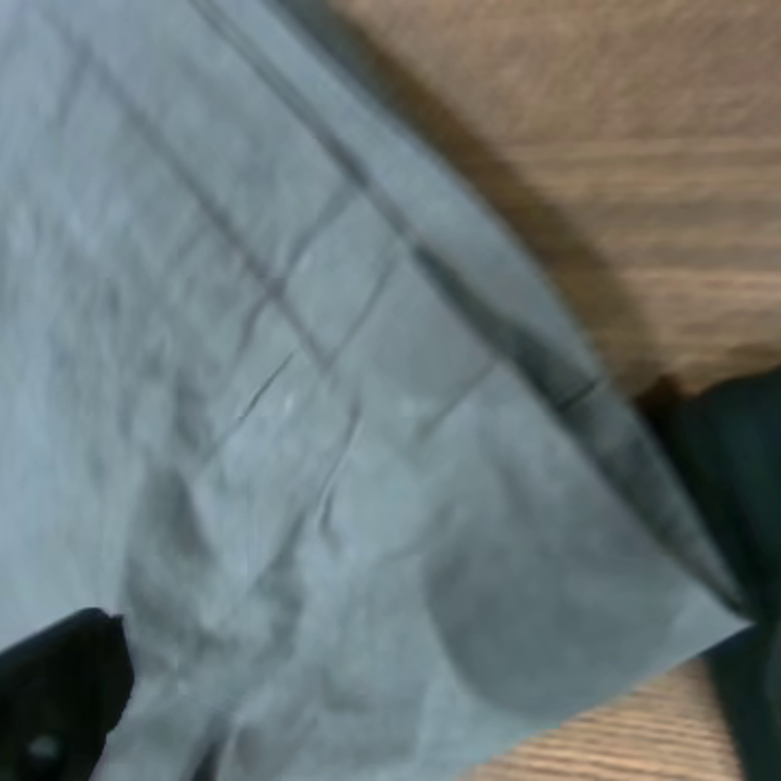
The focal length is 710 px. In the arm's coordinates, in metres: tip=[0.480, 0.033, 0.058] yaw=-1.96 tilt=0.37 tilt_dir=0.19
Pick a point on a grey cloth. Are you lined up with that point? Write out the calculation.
Grey cloth: at (187, 389)
Going straight down, the gripper lands at: (509, 512)
Gap right in the image ≈ -0.082 m
Gap up in the image ≈ 0.025 m
Image right, in the arm's axes = (cos(yaw), sin(yaw)) = (cos(-1.96), sin(-1.96)) = (-0.379, -0.925)
Image up, in the arm's axes = (-sin(yaw), cos(yaw)) = (0.925, -0.379)
Move = gap right × image right + gap up × image up = -0.082 × (-0.379, -0.925) + 0.025 × (0.925, -0.379) = (0.054, 0.066) m
Goal = tip + move = (0.480, 0.033) + (0.054, 0.066) = (0.534, 0.099) m
Length of the move = √(0.054² + 0.066²) = 0.085 m
Lined up (within 0.02 m)? 0.085 ≥ 0.02, so no
